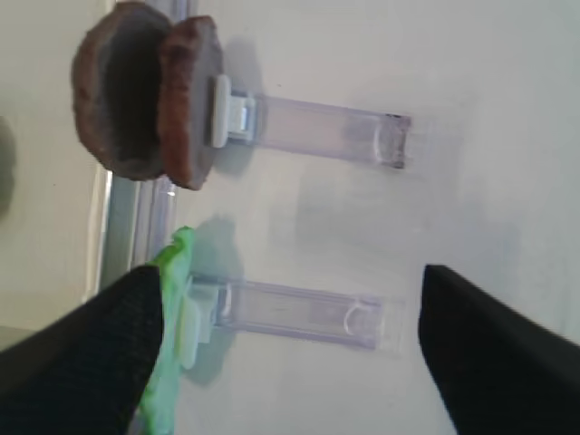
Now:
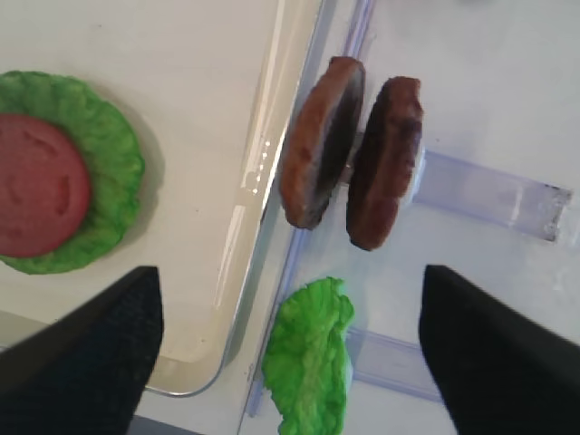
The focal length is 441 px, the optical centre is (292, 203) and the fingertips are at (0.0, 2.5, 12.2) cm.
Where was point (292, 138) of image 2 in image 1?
[73, 81]
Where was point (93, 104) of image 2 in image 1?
out of view
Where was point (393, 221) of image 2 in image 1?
[187, 150]
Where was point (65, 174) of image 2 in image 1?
out of view
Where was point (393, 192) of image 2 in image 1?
[175, 119]
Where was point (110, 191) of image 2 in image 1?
out of view
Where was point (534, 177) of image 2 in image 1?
[373, 108]
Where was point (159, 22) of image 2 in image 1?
out of view
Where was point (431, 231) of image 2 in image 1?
[284, 174]
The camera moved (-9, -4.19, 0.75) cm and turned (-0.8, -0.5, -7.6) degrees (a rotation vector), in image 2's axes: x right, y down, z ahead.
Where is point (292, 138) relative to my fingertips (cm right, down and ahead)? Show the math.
Match in image 1: (73, 81)
Lens distortion: small
With the camera's turn undone = (73, 81) rotated by (0.8, 0.5, 7.6) degrees = (95, 47)
Parallax in x = 95 - 292 = -197 px
Pixels from centre = 95 - 292 = -197 px
Depth = (focal length * move right - pixels from centre * move ahead) / parallax = (441 * (-9) - (-197) * 0.75) / (-197) = (-3969 - (-147.75)) / (-197) = -3821.25 / (-197) = 19.4 cm
Right of the camera = (x - centre x) * depth / focal length = (292 - 292) * 19.4 / 441 = 0.0 cm
Down from the camera = (y - centre y) * depth / focal length = (138 - 203) * 19.4 / 441 = -2.9 cm
Offset = (right, down, depth) - fingertips = (0.0, -2.9, 19.4) - (0.0, 2.5, 12.2) = (0.0, -5.4, 7.2) cm
Between the fingers? no
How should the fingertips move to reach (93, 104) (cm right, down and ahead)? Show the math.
Match in image 1: out of view, so can't triangulate
Depth ≈ 26.3 cm
Right of the camera ≈ -11.7 cm
Down from the camera ≈ -5.8 cm
Offset = (right, down, depth) - fingertips = (-11.7, -5.8, 26.3) - (0.0, 2.5, 12.2) = (-11.7, -8.3, 14.1) cm
Between the fingers? no
